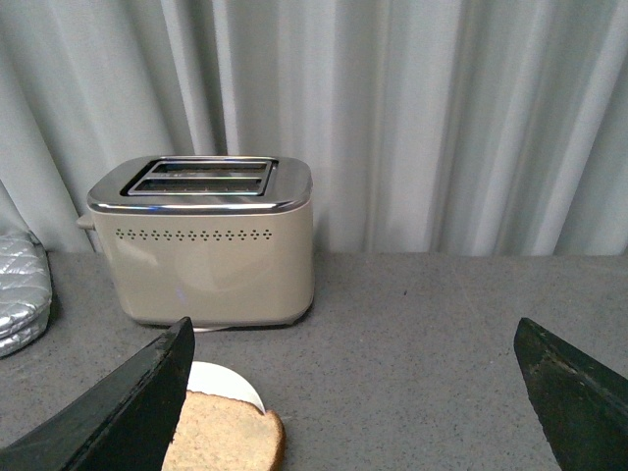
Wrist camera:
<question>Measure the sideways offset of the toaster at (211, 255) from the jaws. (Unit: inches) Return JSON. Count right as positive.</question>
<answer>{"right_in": -4.8}</answer>
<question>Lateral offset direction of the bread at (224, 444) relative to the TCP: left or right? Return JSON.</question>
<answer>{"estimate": "left"}</answer>
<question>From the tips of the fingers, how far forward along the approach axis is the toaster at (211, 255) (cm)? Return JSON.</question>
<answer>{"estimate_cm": 28.6}</answer>
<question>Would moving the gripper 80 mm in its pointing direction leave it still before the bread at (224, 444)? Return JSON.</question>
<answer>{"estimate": true}</answer>
